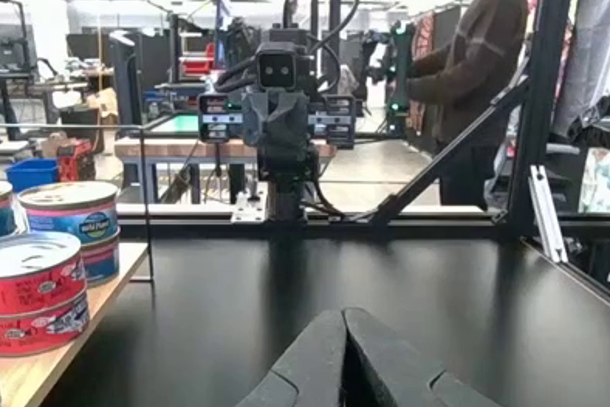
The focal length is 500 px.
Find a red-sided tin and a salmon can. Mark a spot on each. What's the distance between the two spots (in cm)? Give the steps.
Red-sided tin: pixel (30, 333), depth ~ 35.4 cm
Salmon can: pixel (20, 271), depth ~ 34.3 cm
Difference in the image plane ~ 4.4 cm
Depth difference = 35.4 - 34.3 = 1.1 cm
Total distance = sqrt(difference in the image plane**2 + depth difference**2) = sqrt(4.4**2 + 1.1**2) = 4.5 cm
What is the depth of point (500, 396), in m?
0.382
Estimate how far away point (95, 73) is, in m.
3.978
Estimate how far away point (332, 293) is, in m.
0.559
